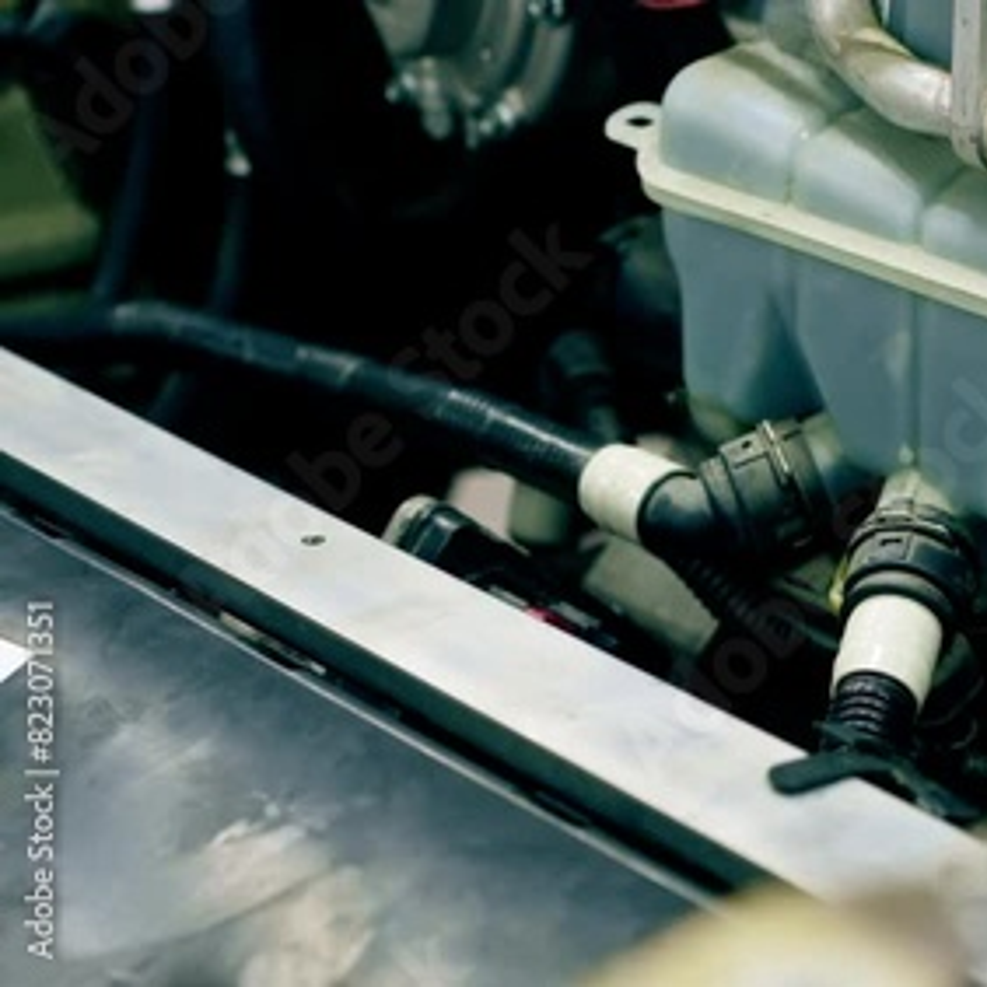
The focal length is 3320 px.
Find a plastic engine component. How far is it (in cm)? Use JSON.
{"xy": [883, 288], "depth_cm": 133.2}
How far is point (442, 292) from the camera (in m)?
1.86
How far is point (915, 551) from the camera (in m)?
1.31
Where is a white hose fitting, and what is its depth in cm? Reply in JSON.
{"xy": [890, 642], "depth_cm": 127.3}
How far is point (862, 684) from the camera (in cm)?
125.3
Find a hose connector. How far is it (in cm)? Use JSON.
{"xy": [722, 495], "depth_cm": 138.2}
